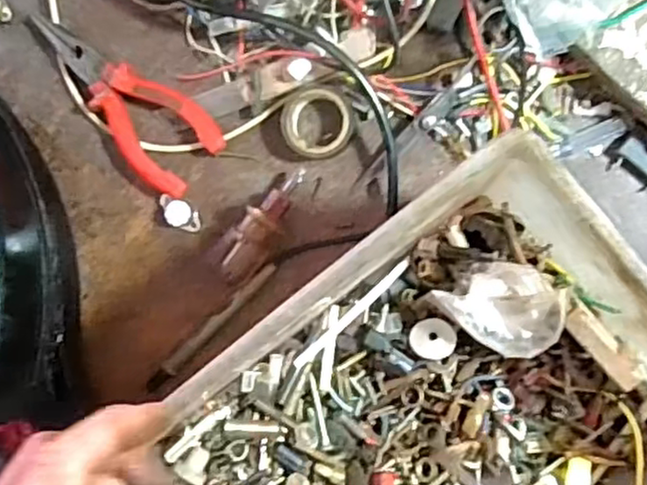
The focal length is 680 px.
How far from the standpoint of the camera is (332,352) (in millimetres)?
363

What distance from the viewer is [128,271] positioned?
1.467ft

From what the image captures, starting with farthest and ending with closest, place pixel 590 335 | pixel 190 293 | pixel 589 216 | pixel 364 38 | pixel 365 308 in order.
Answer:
pixel 190 293 > pixel 364 38 > pixel 365 308 > pixel 590 335 > pixel 589 216

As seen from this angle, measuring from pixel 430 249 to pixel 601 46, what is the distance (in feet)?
0.489

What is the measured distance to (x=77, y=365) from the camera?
0.404 meters

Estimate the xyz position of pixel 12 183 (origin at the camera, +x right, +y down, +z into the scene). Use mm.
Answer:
(-167, -32, 367)

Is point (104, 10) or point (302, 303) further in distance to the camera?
point (104, 10)

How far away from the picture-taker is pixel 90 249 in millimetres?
451

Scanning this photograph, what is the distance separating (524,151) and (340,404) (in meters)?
0.167

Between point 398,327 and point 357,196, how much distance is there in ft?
0.326

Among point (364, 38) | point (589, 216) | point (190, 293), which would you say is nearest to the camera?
point (589, 216)

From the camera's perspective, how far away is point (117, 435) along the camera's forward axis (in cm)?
24.4

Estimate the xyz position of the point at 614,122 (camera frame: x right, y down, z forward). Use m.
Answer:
(0.170, -0.070, 0.393)

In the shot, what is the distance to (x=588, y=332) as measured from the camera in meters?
0.322

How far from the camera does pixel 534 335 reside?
0.318m

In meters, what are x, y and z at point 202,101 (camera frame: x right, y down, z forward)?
(-0.076, -0.089, 0.427)

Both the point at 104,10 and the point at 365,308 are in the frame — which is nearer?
the point at 365,308

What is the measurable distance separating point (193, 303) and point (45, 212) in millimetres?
107

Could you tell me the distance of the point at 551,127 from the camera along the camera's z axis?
398 mm

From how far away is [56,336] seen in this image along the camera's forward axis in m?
0.393

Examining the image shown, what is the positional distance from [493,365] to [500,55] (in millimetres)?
176

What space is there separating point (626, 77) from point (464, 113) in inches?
3.58

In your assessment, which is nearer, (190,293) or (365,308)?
(365,308)
